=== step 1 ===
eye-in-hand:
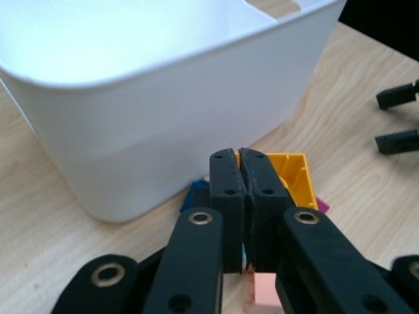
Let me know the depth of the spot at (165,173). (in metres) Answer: 0.205
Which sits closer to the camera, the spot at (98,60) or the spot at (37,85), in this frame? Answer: spot at (37,85)
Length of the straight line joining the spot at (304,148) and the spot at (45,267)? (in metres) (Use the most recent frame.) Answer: 0.263
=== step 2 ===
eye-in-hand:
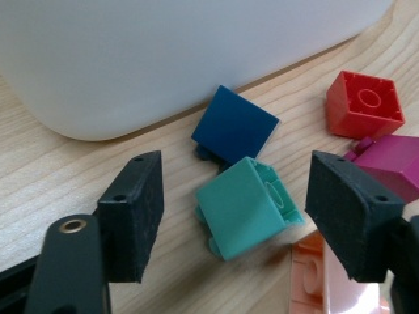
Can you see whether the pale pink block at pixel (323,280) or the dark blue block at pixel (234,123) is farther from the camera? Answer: dark blue block
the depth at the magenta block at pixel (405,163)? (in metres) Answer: 0.124
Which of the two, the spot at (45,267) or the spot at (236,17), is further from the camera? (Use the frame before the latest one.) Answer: spot at (236,17)
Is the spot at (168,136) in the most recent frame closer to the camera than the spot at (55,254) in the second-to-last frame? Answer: yes
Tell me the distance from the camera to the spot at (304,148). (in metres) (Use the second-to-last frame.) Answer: 0.310
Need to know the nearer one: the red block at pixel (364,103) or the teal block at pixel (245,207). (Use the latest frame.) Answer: teal block
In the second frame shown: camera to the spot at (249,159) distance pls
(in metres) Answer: 0.114
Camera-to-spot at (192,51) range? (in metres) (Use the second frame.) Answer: 0.113
